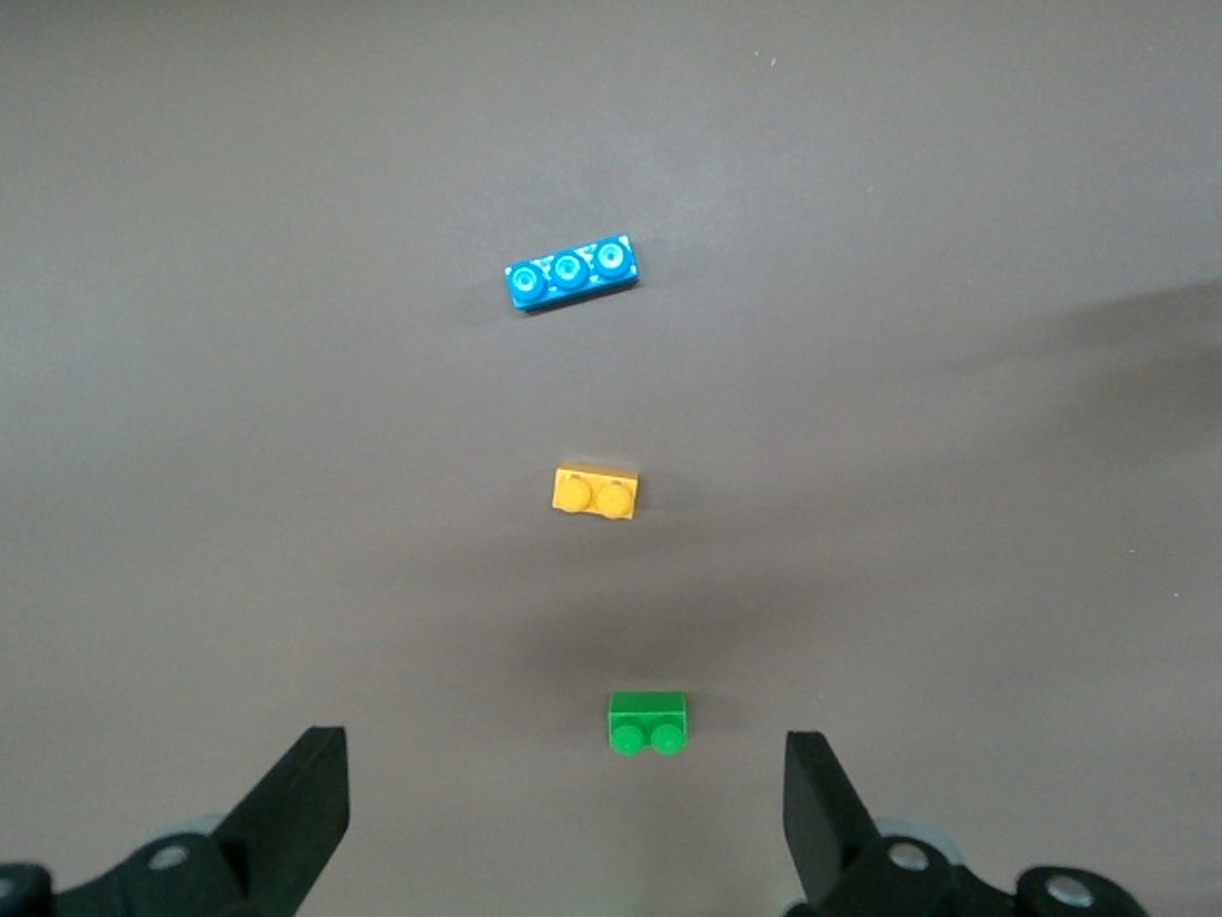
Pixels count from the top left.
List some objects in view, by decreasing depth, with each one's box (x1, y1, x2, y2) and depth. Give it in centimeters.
1. green toy brick: [607, 692, 687, 757]; 59.5 cm
2. yellow toy brick: [552, 464, 638, 520]; 56.3 cm
3. blue toy brick: [504, 235, 638, 311]; 53.1 cm

